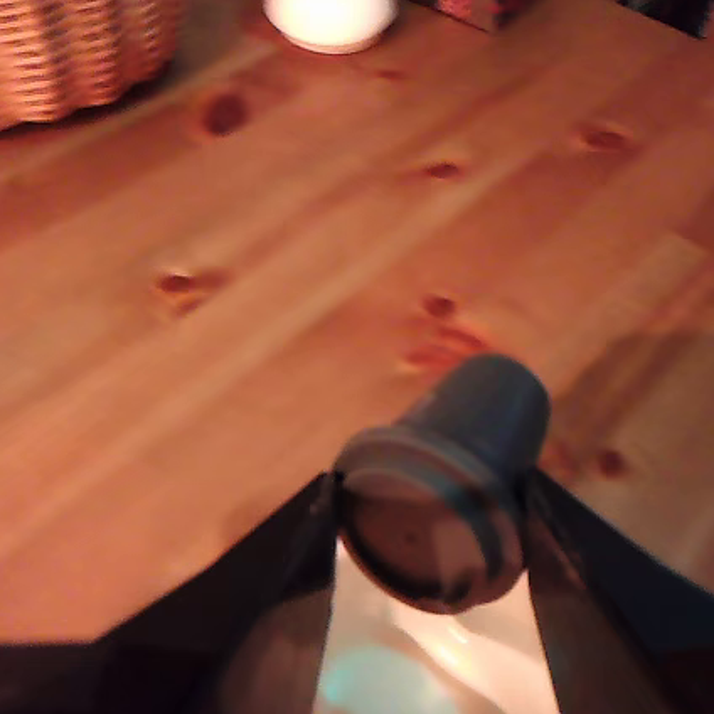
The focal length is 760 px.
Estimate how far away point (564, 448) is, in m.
0.323
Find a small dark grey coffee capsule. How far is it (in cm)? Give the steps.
Pixel: (445, 467)
Endpoints: (336, 462), (524, 493)
Size in pixels = √((524 − 336)² + (493 − 462)²) = 191 px
True size ≈ 3.1 cm
Distance = focal length × true size ÷ size in pixels = 760 × 3.1 ÷ 191 = 12.3 cm
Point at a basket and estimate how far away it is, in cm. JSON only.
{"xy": [2, 17], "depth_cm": 36.5}
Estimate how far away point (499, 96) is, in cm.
48.6
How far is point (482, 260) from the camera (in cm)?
39.2
